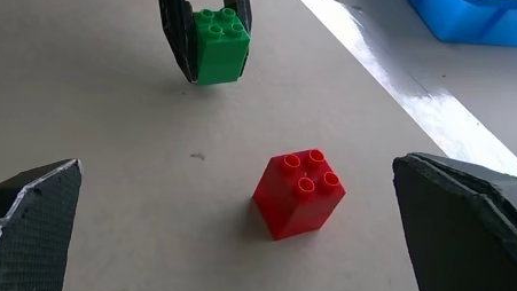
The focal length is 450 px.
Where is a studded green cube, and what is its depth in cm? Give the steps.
Pixel: (224, 40)
Edge pixels: (220, 11), (224, 82)
Size in the image = sqrt((224 - 220)^2 + (82 - 11)^2) = 71 px
Actual size: about 4.5 cm
Distance from the camera = focal length * actual size / size in the image = 450 * 4.5 / 71 = 28.5 cm
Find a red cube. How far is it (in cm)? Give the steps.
Pixel: (297, 195)
Edge pixels: (260, 211), (334, 173)
Size in the image = sqrt((334 - 260)^2 + (211 - 173)^2) = 83 px
Actual size: about 4.4 cm
Distance from the camera = focal length * actual size / size in the image = 450 * 4.4 / 83 = 23.9 cm
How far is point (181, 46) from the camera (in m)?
0.279
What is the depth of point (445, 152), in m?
0.304
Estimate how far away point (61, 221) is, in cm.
8.9
